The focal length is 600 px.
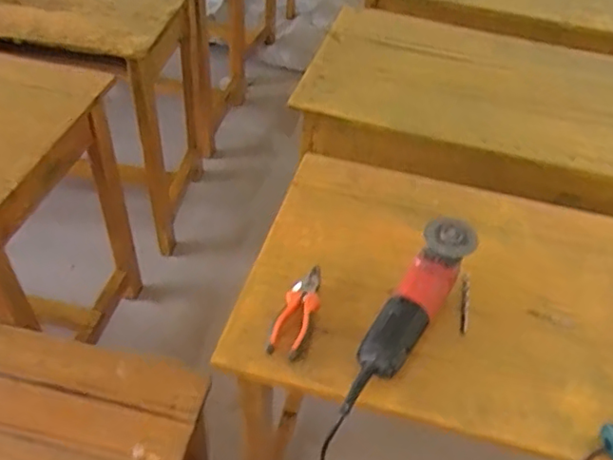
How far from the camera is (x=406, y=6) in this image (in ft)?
5.418

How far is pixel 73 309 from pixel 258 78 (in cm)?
151.5

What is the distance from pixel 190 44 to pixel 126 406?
1089mm

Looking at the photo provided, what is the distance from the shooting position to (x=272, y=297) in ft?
2.868

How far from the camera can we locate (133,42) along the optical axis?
1.414 metres

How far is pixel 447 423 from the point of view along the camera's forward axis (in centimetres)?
76.3

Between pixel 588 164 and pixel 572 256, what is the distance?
0.278 metres

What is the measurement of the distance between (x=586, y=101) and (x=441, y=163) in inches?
14.79

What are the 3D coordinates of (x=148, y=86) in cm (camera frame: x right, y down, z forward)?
(-40.3, -36.5, 153.5)

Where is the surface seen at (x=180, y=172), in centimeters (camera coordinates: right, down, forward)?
(-39.8, -18.1, 189.5)

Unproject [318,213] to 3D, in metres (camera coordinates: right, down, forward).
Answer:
(0.021, -0.028, 1.015)

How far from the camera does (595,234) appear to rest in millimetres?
1007

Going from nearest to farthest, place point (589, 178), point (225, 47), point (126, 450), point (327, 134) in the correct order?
point (126, 450), point (589, 178), point (327, 134), point (225, 47)

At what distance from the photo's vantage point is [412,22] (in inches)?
58.54

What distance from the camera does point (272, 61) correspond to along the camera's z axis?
2704mm

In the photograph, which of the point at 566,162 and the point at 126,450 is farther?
the point at 566,162

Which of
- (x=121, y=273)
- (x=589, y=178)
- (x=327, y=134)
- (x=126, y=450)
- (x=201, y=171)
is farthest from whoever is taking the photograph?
(x=201, y=171)

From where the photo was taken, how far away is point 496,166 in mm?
1193

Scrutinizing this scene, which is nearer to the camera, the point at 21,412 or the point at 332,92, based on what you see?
the point at 21,412

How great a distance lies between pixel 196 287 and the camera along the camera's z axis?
1.883 m

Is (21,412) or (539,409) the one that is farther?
(21,412)

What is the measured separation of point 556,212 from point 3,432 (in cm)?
101.4

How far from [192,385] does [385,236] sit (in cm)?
43.4
